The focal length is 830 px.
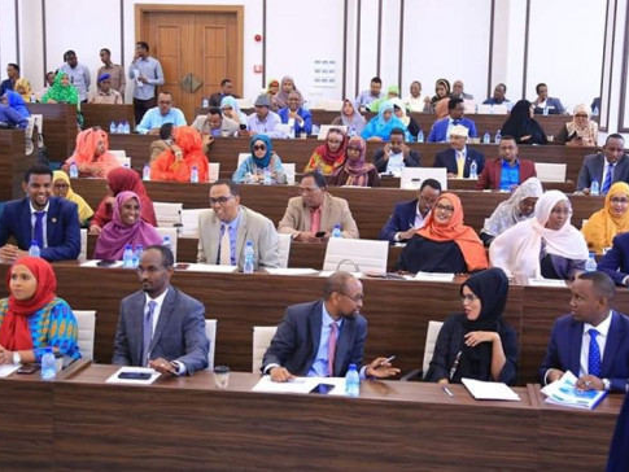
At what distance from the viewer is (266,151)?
7.90m

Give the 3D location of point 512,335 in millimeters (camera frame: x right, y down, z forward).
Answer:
(934, 467, 3907)

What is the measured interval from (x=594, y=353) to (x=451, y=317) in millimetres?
666

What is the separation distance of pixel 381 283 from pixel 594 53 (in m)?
10.1

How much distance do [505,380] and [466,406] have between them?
74cm

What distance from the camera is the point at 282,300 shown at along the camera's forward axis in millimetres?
4681

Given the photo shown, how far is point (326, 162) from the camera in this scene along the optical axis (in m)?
8.37

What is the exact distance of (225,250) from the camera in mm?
5608

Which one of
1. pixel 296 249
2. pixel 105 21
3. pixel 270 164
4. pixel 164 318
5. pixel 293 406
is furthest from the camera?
pixel 105 21

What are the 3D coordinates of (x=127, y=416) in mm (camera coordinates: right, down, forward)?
(-722, 700, 3242)

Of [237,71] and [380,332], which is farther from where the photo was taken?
[237,71]

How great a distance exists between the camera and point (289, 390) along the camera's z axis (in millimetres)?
3218

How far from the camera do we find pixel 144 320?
157 inches

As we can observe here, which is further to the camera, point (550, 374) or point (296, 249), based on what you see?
point (296, 249)

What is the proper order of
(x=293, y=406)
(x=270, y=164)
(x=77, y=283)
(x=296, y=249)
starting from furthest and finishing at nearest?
(x=270, y=164) → (x=296, y=249) → (x=77, y=283) → (x=293, y=406)

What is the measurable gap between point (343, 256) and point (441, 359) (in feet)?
5.71

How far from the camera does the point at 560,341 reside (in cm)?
379

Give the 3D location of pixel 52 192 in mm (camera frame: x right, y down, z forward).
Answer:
(-1901, -315, 6100)

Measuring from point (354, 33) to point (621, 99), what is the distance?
6102 millimetres

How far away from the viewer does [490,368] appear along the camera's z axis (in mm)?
3839

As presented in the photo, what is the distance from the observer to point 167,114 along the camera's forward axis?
10.8 meters

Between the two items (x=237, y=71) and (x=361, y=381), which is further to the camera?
(x=237, y=71)

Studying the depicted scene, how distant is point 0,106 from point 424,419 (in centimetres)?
836
